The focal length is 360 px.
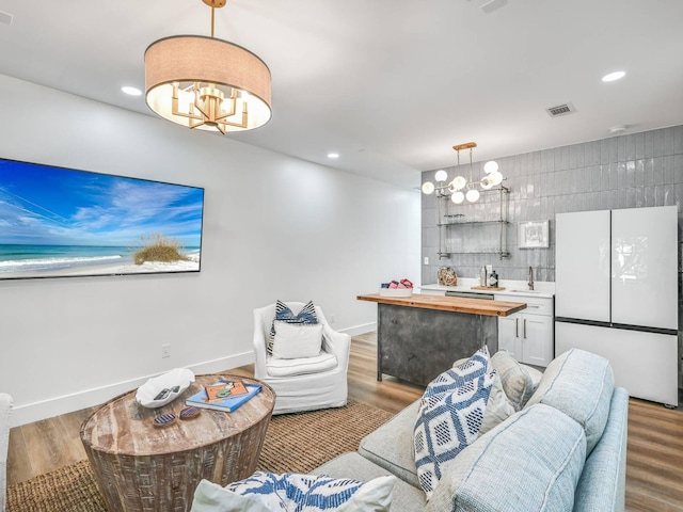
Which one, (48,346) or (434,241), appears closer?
(48,346)

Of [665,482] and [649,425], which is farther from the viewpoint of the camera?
[649,425]

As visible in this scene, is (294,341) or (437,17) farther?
(294,341)

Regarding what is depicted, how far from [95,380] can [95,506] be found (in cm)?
155

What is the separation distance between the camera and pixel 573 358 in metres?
1.53

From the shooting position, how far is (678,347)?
3504 millimetres

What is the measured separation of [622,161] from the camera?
3.98 m

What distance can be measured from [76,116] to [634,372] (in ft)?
18.1

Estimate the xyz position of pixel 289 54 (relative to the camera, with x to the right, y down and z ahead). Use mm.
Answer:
(-348, -1351, 2416)

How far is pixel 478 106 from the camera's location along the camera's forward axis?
3.21 meters

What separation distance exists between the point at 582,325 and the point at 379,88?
3107 mm

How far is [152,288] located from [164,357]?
71 centimetres

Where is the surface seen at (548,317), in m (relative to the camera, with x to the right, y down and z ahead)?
(2.30, 0.68, 4.00)

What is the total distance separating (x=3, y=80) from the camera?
2.72 m

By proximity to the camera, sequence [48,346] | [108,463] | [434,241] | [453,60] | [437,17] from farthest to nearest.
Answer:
1. [434,241]
2. [48,346]
3. [453,60]
4. [437,17]
5. [108,463]

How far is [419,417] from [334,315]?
13.5ft

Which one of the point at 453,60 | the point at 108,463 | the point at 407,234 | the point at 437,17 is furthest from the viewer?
the point at 407,234

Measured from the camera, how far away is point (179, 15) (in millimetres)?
2047

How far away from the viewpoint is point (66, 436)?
2.62 metres

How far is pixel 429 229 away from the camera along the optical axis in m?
5.59

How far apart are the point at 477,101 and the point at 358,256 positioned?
3.20m

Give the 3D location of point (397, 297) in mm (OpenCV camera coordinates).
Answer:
(561, 411, 3600)

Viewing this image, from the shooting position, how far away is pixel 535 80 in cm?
274
